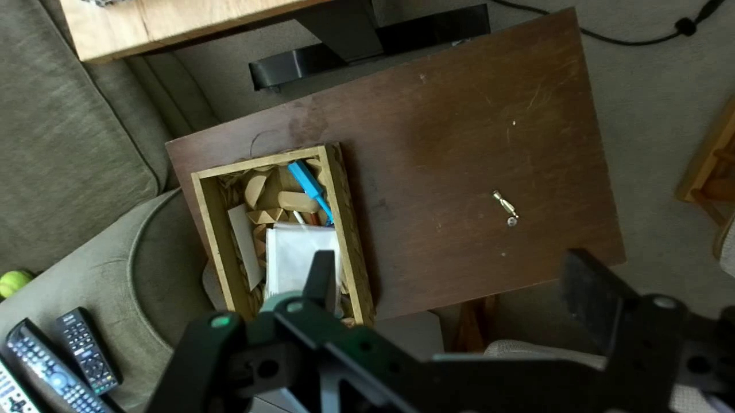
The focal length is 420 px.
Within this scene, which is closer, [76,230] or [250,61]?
[76,230]

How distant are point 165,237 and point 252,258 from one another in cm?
20.6

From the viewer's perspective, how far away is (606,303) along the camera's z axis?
0.131 m

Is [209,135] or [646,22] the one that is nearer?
[209,135]

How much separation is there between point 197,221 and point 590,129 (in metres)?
0.634

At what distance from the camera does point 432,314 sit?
1.258 metres

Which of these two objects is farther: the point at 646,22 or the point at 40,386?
the point at 646,22

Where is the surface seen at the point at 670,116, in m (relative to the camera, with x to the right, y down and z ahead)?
(0.781, -0.242, 1.097)

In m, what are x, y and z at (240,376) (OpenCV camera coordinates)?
(-0.034, 0.044, 0.110)

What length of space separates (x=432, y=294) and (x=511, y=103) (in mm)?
324

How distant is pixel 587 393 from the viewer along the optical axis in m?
0.083

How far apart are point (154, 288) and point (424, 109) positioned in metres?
0.507

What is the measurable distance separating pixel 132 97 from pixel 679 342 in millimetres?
981

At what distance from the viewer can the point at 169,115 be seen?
37.80 inches

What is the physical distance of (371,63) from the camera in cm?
113.2

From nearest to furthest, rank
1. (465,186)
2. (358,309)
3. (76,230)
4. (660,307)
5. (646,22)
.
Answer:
1. (660,307)
2. (358,309)
3. (465,186)
4. (76,230)
5. (646,22)

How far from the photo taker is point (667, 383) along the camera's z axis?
0.262 ft

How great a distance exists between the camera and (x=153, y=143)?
34.30 inches

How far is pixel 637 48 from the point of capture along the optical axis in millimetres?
1072

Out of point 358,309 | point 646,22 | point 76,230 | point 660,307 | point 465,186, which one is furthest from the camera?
point 646,22

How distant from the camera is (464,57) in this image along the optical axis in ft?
2.001

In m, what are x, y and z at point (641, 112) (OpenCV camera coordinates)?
(0.710, -0.255, 1.104)

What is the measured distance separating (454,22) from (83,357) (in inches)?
40.42
